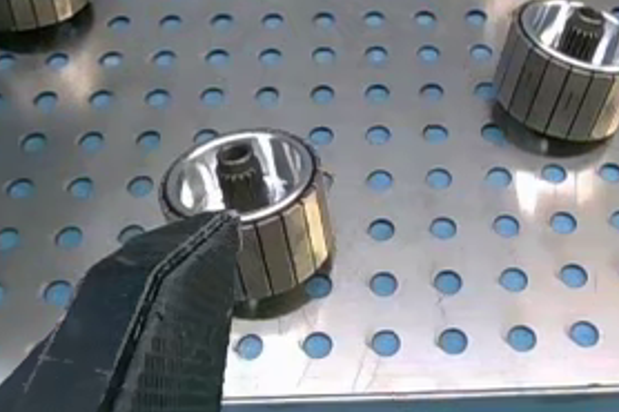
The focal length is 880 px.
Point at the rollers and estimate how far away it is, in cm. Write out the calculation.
Position in the image: (571, 67)
Opposite edges: (548, 136), (589, 4)
Size in the image = √((589 − 548)² + (136 − 4)²) = 138 px
Real size ≈ 3.5 cm
Depth = focal length × real size / size in the image = 880 × 3.5 / 138 = 22.3 cm
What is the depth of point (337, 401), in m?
0.147
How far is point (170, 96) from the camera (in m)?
0.241
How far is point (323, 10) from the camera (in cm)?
26.4
